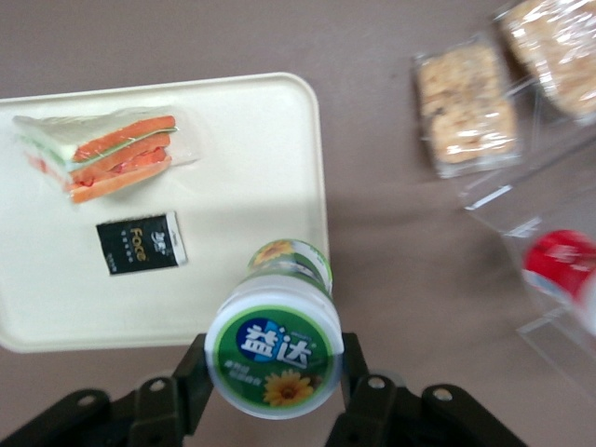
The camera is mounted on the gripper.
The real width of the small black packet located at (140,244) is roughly 5.1 centimeters.
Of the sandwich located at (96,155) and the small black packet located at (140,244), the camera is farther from the small black packet.
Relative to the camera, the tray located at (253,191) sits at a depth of 35.8 centimeters.
